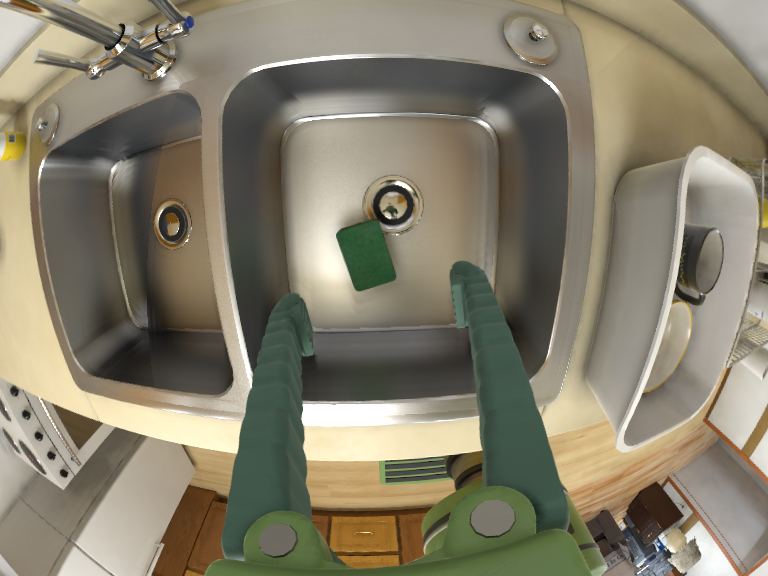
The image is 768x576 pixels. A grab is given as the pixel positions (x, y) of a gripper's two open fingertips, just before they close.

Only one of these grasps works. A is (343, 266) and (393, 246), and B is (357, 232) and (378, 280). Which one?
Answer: A

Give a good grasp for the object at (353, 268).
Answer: [[339, 261], [394, 244]]

